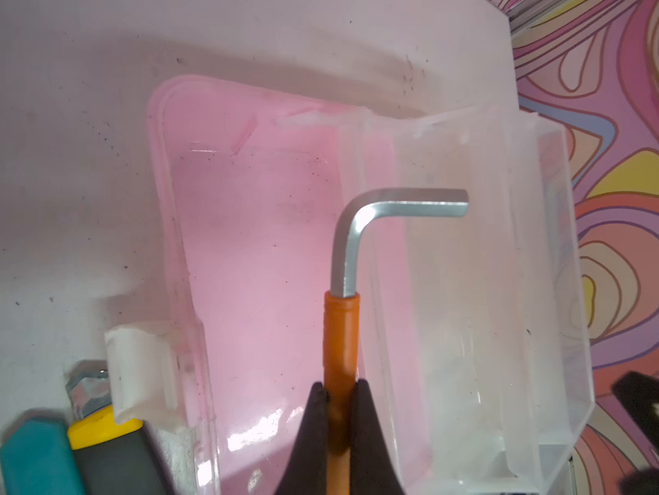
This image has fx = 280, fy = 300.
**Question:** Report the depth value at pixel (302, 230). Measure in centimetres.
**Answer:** The camera is 23.5 cm from pixel (302, 230).

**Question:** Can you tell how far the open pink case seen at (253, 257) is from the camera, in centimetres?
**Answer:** Roughly 21.2 cm from the viewpoint.

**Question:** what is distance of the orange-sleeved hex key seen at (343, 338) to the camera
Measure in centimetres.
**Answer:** It's 8.6 cm away.

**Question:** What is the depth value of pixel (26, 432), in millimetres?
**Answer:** Looks like 142 mm.

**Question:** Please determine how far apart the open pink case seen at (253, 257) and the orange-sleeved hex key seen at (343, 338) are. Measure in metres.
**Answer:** 0.142 m or so.

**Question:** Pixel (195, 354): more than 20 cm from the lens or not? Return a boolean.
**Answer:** False

